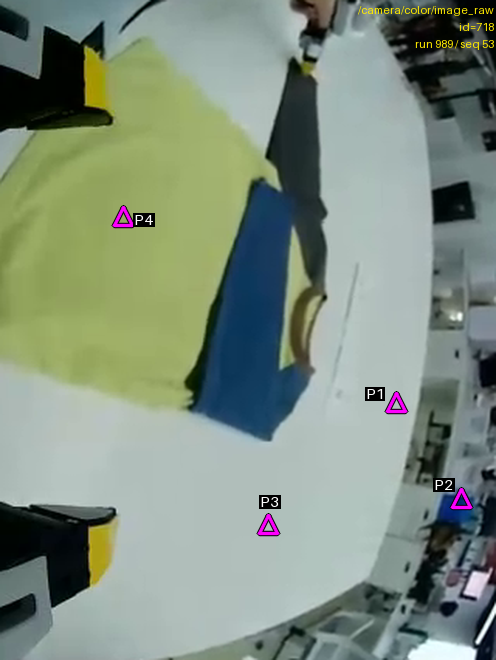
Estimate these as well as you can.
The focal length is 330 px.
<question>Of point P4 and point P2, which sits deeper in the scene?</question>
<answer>point P2</answer>
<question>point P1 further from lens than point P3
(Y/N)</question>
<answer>Y</answer>
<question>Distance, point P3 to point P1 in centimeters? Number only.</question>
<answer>52.7</answer>
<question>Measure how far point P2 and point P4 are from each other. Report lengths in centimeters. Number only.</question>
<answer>251.5</answer>
